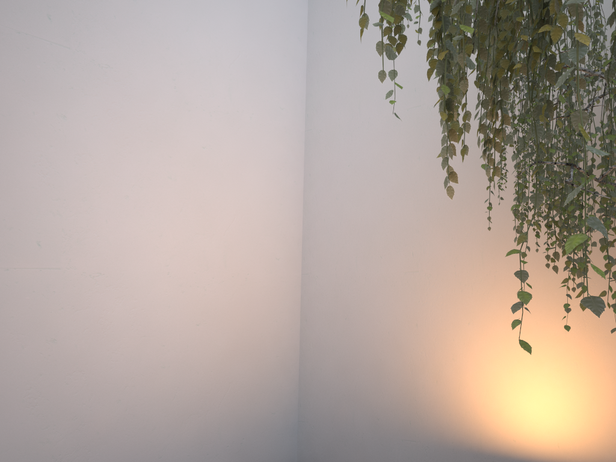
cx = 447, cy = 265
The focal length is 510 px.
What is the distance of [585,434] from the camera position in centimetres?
218

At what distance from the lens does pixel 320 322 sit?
297 cm

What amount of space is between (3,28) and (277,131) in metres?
1.25

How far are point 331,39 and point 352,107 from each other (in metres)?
0.48

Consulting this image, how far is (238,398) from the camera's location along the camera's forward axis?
2.67 m

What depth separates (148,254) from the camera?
228 cm

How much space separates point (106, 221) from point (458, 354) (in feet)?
5.46

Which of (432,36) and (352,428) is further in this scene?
(352,428)

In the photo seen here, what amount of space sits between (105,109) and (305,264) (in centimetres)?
127

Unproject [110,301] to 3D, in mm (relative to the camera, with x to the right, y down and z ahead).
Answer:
(-1431, 152, 2137)

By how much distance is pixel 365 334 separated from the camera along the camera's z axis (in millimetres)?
2799

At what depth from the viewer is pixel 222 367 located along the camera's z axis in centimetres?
259

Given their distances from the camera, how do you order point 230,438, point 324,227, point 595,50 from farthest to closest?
1. point 324,227
2. point 230,438
3. point 595,50

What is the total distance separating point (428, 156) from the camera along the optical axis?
2.64 m

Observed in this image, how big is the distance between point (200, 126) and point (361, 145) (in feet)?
2.69

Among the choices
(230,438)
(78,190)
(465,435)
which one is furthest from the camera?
(230,438)

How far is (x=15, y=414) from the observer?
1.85m

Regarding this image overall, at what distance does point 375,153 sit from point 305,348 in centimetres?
122

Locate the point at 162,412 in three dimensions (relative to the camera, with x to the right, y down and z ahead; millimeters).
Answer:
(-1308, 678, 2322)

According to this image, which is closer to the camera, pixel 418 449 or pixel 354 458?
pixel 418 449

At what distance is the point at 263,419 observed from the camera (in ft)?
9.23

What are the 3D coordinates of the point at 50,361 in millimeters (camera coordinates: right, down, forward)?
(-1534, 370, 1947)

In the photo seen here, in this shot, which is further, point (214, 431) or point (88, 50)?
point (214, 431)
